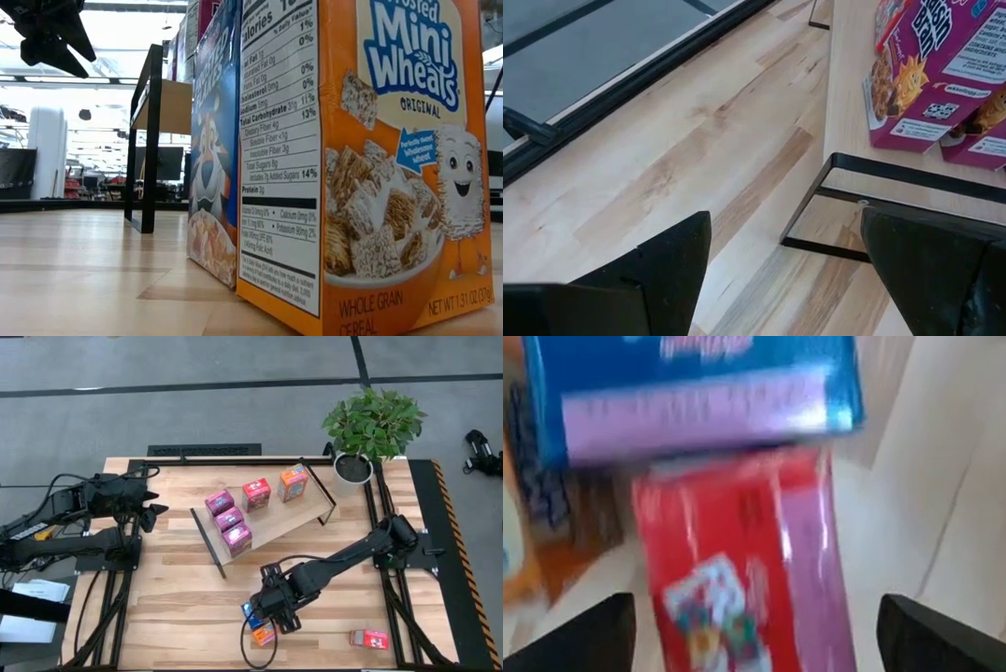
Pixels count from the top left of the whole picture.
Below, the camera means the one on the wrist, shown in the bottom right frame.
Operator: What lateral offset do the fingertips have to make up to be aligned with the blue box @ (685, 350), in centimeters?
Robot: left by 1.6
